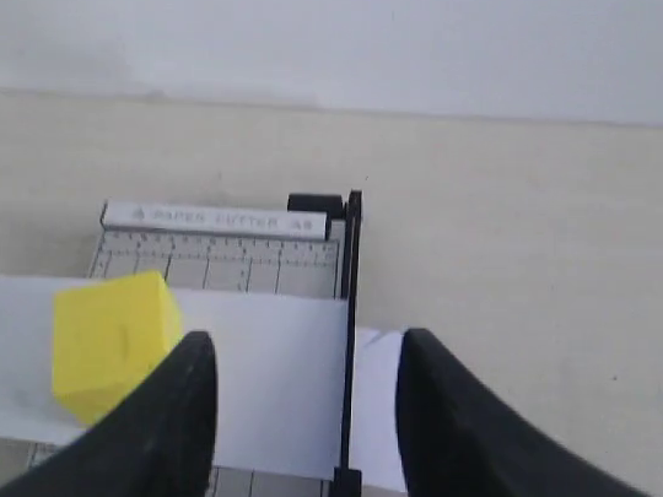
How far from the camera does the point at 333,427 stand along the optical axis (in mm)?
362

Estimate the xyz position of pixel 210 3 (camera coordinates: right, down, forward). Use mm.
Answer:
(-90, -182, 438)

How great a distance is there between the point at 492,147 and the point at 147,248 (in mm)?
287

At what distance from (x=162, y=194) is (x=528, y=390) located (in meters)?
0.31

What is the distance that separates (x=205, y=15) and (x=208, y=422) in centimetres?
40.7

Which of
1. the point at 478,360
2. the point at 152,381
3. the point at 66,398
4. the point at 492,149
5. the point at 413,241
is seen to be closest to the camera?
the point at 152,381

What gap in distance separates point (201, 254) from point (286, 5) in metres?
0.19

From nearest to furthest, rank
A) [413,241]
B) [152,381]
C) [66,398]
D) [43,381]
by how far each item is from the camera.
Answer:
[152,381], [66,398], [43,381], [413,241]

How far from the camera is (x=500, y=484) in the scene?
0.07 m

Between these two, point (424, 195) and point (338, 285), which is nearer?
point (338, 285)

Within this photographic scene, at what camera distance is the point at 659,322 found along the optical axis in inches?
16.83

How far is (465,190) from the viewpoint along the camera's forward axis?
1.590 feet

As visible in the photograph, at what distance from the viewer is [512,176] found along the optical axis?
489 millimetres

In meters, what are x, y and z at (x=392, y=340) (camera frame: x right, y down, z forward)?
(0.039, 0.059, 0.399)

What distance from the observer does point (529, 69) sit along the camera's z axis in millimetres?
466

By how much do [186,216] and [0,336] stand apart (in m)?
0.14

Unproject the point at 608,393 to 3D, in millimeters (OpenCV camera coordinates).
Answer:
(177, 92, 405)

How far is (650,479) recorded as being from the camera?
0.38 meters

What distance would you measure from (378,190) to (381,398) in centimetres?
17.6

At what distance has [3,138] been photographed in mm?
527

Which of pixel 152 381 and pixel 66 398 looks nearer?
pixel 152 381

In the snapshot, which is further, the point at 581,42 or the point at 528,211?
the point at 528,211

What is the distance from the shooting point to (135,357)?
32.3 cm
